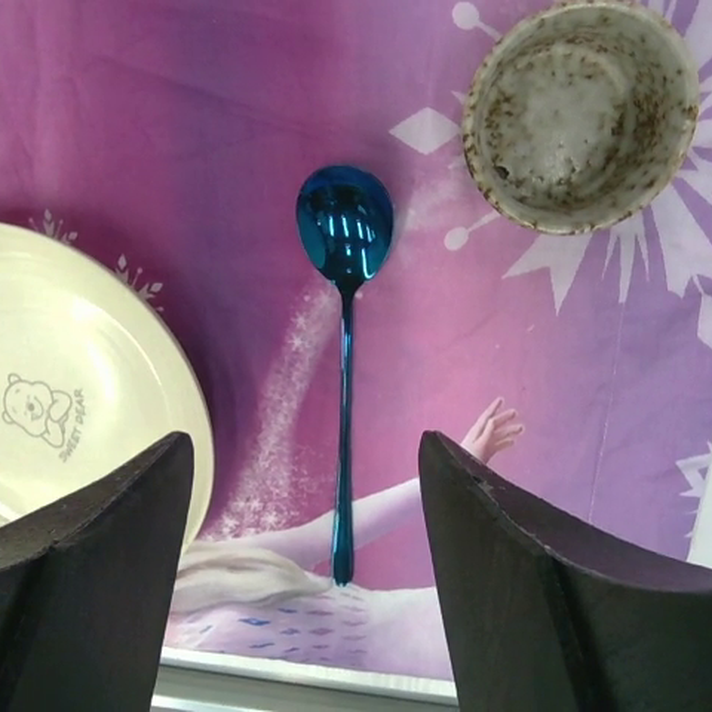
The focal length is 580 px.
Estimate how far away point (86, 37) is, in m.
0.24
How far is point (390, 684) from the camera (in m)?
0.32
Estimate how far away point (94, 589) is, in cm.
8.1
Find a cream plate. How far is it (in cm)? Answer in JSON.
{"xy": [11, 371], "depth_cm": 28.9}
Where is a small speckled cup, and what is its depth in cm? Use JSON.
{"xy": [580, 111], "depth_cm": 21.3}
